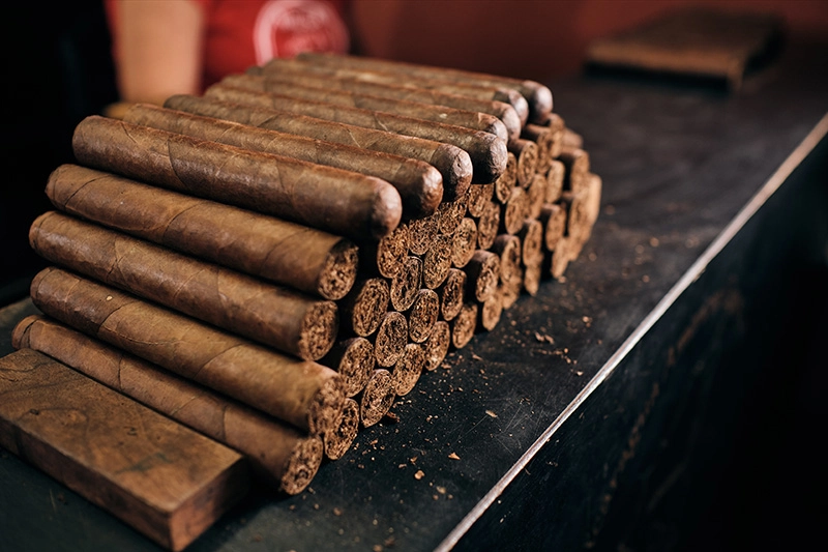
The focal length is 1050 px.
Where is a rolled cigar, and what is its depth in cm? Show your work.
Location: (243, 177)
Edges: (72, 137), (402, 214)
Apparent size = √((402 − 72)² + (214 − 137)²) = 339 px
True size ≈ 12.9 cm
Depth = focal length × true size ÷ apparent size = 1050 × 12.9 ÷ 339 = 40.0 cm
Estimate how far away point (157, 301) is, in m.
0.413
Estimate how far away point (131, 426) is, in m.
0.387
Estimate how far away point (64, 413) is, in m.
0.391
